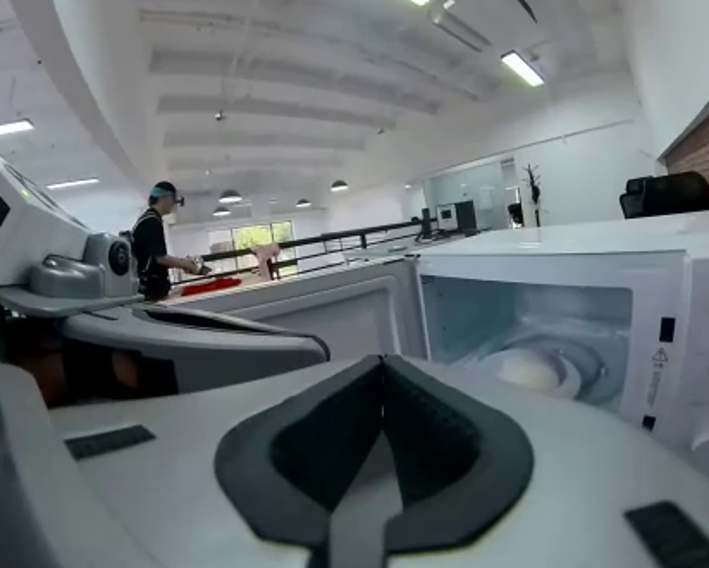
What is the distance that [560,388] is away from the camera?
0.905ft

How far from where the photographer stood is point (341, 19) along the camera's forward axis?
1.943m

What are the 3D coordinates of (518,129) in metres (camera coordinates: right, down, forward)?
(2.894, -2.620, 3.484)

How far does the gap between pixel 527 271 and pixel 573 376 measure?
0.631ft

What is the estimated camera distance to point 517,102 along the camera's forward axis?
3314mm

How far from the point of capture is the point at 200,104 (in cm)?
316.0

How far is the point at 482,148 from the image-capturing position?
405.5 cm

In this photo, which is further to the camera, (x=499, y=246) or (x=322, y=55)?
(x=322, y=55)

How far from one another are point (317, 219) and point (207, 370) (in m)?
5.277

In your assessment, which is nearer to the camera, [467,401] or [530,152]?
[467,401]

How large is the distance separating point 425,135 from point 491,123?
1.395 metres

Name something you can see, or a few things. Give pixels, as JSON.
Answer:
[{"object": "person", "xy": [155, 241]}]

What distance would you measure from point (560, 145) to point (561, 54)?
4.884 ft

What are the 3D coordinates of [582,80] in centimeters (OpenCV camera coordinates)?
(356.8, -302.9, 232.6)

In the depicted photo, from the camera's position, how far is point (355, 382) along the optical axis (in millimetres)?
96

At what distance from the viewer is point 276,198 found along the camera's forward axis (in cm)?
508.8

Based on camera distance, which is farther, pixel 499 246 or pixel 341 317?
pixel 341 317

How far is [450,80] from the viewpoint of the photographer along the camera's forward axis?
126.12 inches
